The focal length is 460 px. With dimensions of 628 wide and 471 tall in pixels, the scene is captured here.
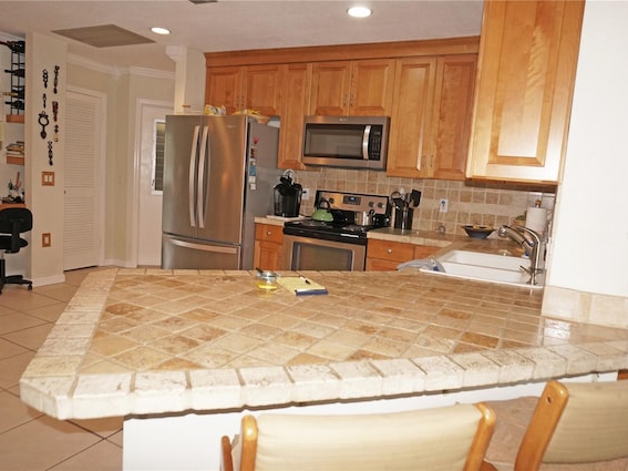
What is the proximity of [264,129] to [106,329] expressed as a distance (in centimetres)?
310

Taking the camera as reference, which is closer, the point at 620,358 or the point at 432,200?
the point at 620,358

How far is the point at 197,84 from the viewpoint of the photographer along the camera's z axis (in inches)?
174

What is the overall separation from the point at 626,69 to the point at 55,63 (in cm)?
492

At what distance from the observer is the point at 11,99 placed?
4617 mm

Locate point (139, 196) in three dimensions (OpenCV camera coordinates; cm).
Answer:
(-223, -49, 579)

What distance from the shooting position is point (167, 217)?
4233 millimetres

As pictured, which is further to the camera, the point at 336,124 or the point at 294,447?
the point at 336,124

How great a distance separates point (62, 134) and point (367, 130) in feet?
10.6

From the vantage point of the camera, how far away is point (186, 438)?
114 centimetres

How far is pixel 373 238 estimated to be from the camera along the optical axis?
11.4 feet

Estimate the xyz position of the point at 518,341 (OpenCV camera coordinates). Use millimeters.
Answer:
(538, 279, 1200)

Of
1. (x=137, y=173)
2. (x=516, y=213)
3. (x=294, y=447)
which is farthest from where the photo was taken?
(x=137, y=173)

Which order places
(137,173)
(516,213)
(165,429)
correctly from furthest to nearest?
(137,173) > (516,213) > (165,429)

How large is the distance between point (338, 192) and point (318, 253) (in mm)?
813

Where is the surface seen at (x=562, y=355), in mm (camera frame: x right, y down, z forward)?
(611, 294, 1125)

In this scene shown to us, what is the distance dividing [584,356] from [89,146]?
18.6 ft

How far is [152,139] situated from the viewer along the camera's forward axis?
228 inches

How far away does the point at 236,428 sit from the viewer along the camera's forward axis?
3.84 ft

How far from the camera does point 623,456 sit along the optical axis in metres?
0.96

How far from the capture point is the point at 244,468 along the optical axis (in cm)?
69

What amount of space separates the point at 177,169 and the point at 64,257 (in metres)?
2.25

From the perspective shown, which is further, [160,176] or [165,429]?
[160,176]
